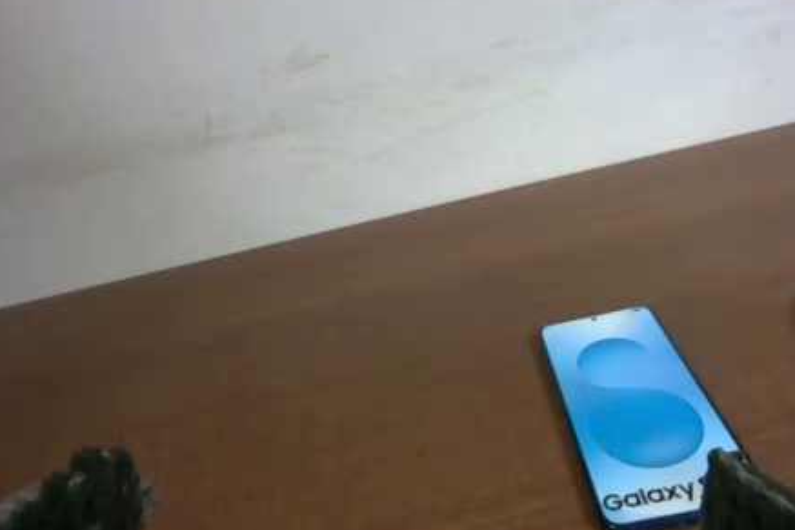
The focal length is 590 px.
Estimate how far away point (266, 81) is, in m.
0.552
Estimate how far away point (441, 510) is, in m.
0.298
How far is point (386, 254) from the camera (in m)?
0.557
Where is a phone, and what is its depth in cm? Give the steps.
Position in the image: (646, 423)
Opposite edges: (576, 438), (706, 397)
Apparent size = √((706 − 576)² + (438 − 397)²) = 136 px
True size ≈ 7.4 cm
Depth = focal length × true size / apparent size = 590 × 7.4 / 136 = 32.1 cm
